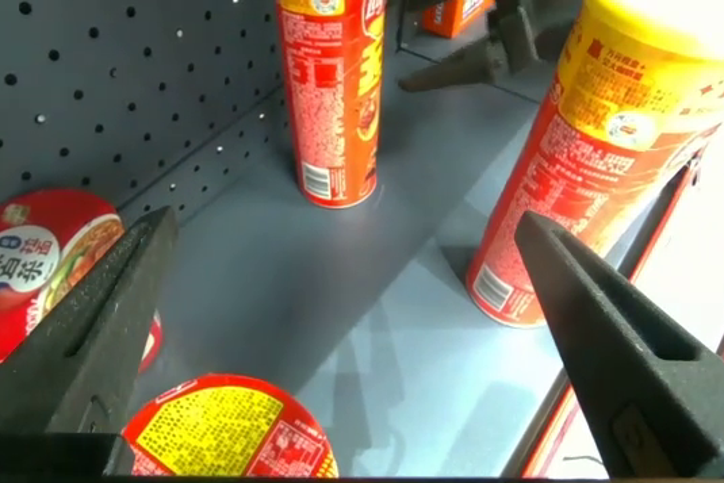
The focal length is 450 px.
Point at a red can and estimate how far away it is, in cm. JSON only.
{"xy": [330, 29], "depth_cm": 24.6}
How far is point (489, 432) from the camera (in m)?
0.26
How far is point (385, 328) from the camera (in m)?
0.30
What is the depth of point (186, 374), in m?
0.29
